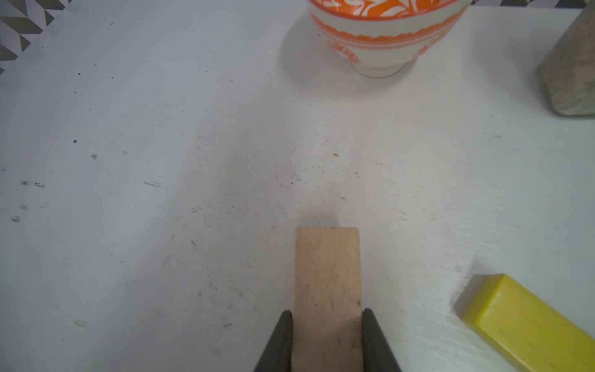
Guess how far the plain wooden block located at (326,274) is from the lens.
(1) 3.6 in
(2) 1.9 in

1

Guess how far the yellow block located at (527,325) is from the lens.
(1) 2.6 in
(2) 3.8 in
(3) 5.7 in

2

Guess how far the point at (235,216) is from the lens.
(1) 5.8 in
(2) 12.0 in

1

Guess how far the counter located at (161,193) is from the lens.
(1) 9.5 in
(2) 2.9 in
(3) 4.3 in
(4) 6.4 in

4

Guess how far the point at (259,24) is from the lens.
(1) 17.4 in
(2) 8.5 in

2

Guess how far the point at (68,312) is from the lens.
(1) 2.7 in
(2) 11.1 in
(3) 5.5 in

3

